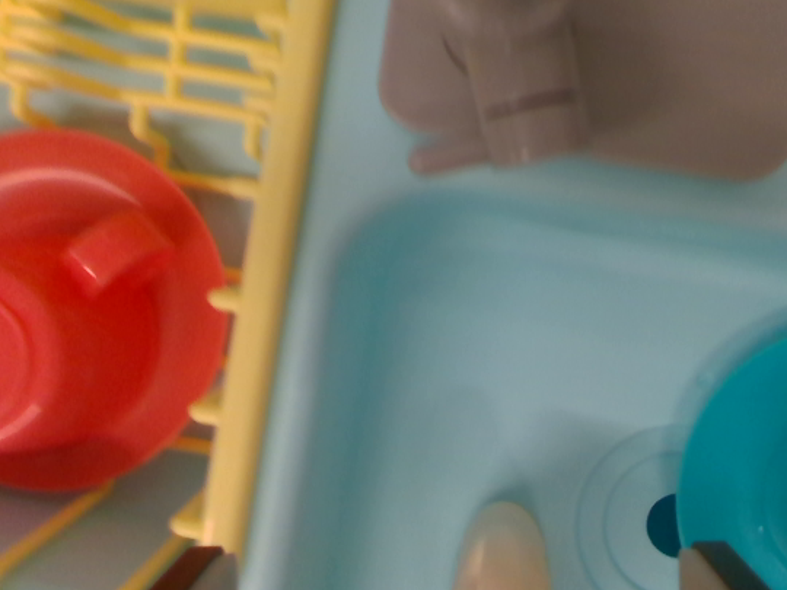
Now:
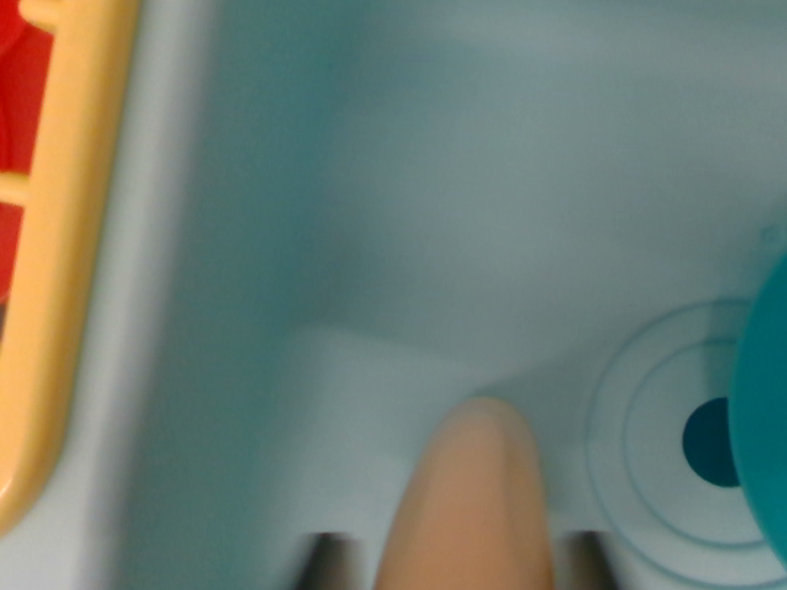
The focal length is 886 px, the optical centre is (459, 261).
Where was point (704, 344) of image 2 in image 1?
[659, 456]
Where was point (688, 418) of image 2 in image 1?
[650, 509]
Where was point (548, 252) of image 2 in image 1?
[546, 393]
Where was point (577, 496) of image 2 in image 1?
[572, 566]
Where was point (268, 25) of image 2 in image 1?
[362, 279]
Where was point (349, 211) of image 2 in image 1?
[403, 368]
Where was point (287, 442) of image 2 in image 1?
[364, 535]
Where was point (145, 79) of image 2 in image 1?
[296, 339]
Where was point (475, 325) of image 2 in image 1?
[496, 446]
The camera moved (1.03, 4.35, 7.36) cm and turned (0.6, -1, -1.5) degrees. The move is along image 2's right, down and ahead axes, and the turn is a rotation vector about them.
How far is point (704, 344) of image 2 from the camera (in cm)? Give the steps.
Same point in image 1: (659, 456)
Lens distortion: small
With the camera's turn undone = (659, 456) rotated by (-0.6, 1, 1.5) degrees = (670, 472)
Disparity in y = 472 − 344 = 128 px
Pixels from centre = 472 − 261 = 211 px
Depth = (focal length × move down − pixels from centre × move ahead) ÷ disparity = (886 × 4.35 − 211 × 7.36) ÷ 128 = (3854.1 − 1552.96) ÷ 128 = 2301.14 ÷ 128 = 18.0 cm
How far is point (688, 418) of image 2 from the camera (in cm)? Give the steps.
Same point in image 1: (650, 509)
Lens distortion: small
With the camera's turn undone = (650, 509) rotated by (-0.6, 1, 1.5) degrees = (660, 525)
Disparity in y = 525 − 418 = 107 px
Pixels from centre = 525 − 261 = 264 px
Depth = (focal length × move down − pixels from centre × move ahead) ÷ disparity = (886 × 4.35 − 264 × 7.36) ÷ 107 = (3854.1 − 1943.04) ÷ 107 = 1911.06 ÷ 107 = 17.9 cm
